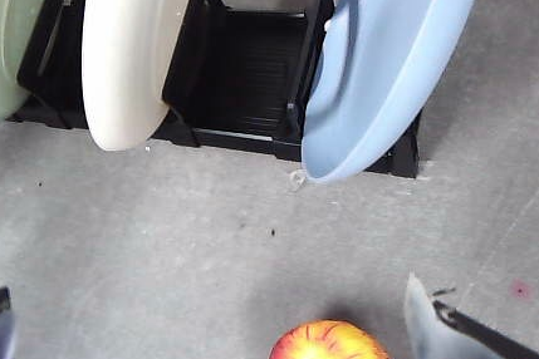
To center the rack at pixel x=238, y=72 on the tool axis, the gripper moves 1.8 cm right and 0.1 cm up.
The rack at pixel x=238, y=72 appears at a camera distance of 45.1 cm.
